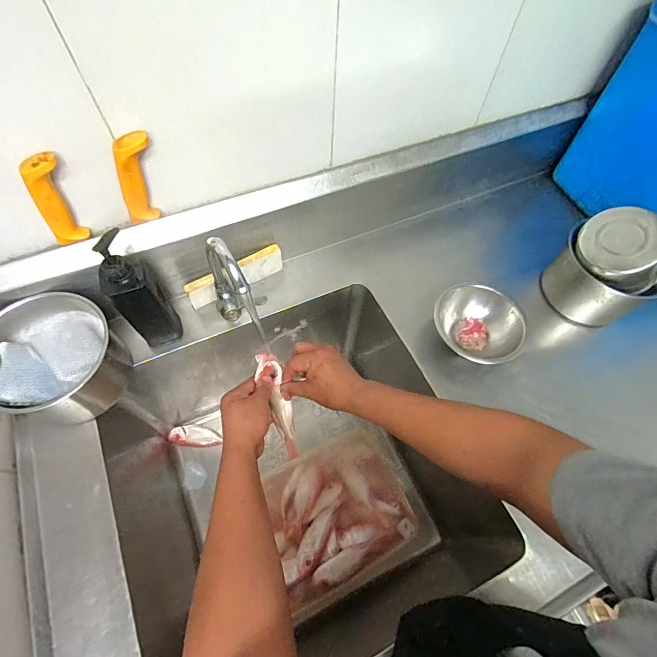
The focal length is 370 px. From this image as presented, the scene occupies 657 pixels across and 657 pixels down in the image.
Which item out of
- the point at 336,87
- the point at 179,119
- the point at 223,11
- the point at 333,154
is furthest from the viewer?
the point at 333,154

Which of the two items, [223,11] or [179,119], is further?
[179,119]

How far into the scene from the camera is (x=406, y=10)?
0.495 meters

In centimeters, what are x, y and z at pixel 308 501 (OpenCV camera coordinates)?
(-4.2, 36.3, 78.2)

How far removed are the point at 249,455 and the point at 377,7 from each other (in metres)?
0.581

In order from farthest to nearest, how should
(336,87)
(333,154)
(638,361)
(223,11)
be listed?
(638,361) > (333,154) > (336,87) > (223,11)

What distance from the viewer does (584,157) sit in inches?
31.95

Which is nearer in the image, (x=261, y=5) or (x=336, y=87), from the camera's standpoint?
(x=261, y=5)

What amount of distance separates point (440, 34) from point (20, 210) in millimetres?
637

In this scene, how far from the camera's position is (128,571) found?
1.632 feet

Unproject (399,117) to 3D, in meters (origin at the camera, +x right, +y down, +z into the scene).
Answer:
(0.122, -0.364, 0.640)

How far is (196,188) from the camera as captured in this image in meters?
0.569

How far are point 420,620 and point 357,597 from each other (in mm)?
263

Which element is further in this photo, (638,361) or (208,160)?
(638,361)

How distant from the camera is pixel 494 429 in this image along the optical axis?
391 millimetres

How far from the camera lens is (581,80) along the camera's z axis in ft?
2.363

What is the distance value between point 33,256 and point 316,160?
448mm

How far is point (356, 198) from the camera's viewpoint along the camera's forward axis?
2.537ft

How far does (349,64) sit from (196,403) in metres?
0.787

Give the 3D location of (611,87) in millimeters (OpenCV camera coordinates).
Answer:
(546, -467, 720)

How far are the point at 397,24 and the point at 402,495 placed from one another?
0.820 metres

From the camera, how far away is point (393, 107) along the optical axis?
2.026ft

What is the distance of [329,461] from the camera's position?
2.678ft
